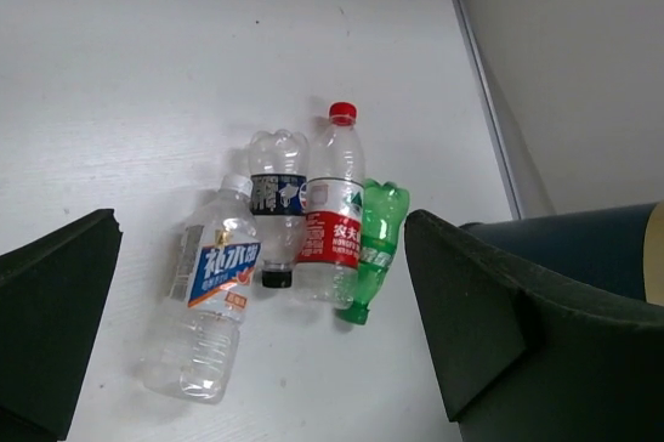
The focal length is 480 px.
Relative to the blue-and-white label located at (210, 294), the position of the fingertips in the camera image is higher.
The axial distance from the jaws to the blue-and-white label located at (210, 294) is 0.08 metres.
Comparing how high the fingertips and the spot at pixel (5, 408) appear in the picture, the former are higher.
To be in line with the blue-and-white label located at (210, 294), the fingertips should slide 0.05 metres left.
